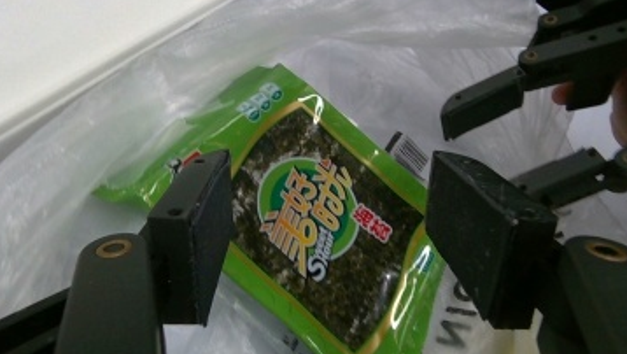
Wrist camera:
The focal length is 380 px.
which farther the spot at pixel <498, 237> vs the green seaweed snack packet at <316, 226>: The green seaweed snack packet at <316, 226>.
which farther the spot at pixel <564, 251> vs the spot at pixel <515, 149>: The spot at pixel <515, 149>.
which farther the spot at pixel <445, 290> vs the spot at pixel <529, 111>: The spot at pixel <529, 111>.
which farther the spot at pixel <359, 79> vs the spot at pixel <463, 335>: The spot at pixel <359, 79>.
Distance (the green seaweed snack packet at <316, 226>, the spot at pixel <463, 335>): 3.8 inches.
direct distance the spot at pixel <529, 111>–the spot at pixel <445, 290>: 6.7 inches.
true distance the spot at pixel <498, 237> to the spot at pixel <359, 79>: 7.5 inches.
